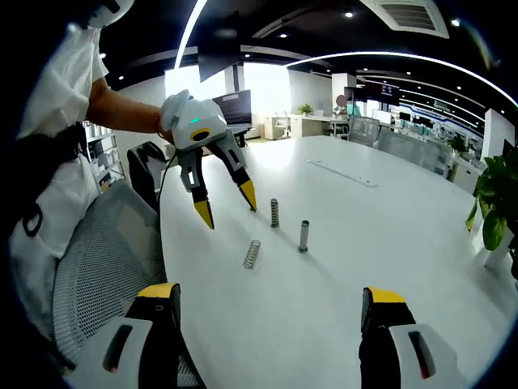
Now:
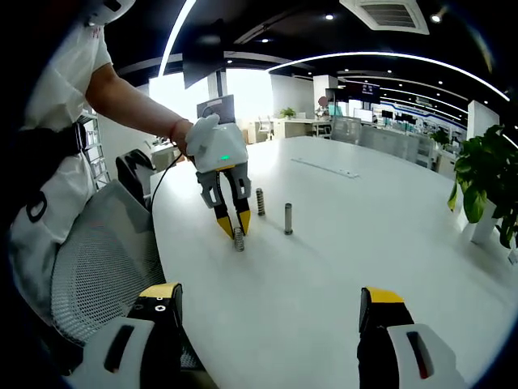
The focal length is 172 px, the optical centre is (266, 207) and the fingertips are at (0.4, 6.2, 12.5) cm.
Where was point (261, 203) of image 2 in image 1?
[275, 214]
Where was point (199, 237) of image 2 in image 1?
[206, 243]
